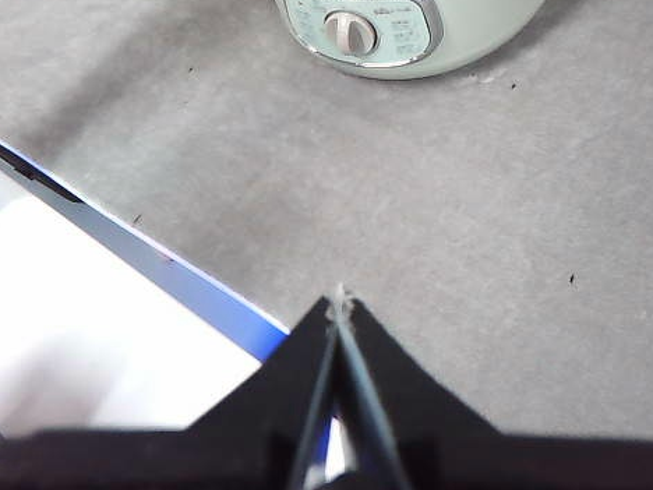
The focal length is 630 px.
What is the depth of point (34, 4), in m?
0.693
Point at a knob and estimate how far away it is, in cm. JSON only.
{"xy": [350, 31], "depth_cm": 44.0}
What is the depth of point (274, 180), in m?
0.509
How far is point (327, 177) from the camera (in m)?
0.498
